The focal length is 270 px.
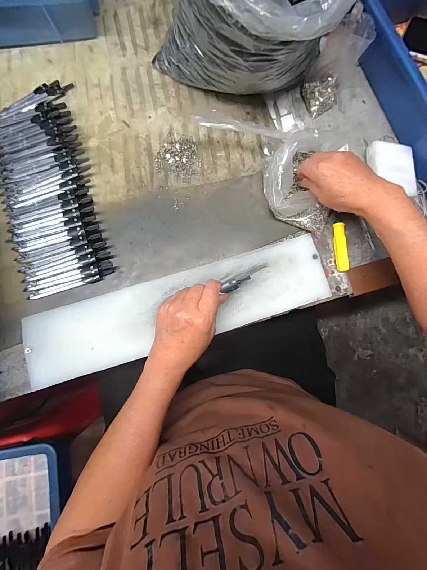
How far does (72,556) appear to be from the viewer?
23.5 cm

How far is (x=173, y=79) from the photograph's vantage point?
41.1 centimetres

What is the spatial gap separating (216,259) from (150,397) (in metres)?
0.191

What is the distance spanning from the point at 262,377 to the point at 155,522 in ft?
0.798

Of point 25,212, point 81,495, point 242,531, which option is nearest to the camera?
point 242,531

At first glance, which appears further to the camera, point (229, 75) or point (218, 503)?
point (229, 75)

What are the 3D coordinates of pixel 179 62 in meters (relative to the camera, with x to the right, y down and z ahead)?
(-0.049, -0.316, 0.370)

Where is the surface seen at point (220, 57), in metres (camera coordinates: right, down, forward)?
(0.009, -0.272, 0.310)

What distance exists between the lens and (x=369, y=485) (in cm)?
19.6

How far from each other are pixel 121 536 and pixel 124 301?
23.2cm

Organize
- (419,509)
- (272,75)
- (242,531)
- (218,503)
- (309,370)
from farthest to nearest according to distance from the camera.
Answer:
(309,370), (272,75), (218,503), (242,531), (419,509)

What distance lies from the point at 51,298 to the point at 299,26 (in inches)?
16.25

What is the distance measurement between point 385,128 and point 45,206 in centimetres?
52.0

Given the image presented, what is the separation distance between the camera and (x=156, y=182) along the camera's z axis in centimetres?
39.0

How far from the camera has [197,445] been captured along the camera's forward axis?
27.7 cm

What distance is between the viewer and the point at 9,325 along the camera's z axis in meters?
0.349

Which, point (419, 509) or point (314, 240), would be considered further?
point (314, 240)

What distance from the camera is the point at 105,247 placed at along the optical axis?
0.363m

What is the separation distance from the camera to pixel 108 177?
388 millimetres

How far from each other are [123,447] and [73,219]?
28.4 cm

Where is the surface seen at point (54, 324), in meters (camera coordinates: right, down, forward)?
(-0.205, 0.050, 0.348)

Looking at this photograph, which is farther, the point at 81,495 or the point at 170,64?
the point at 170,64

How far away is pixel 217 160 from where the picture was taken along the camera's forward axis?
397 mm
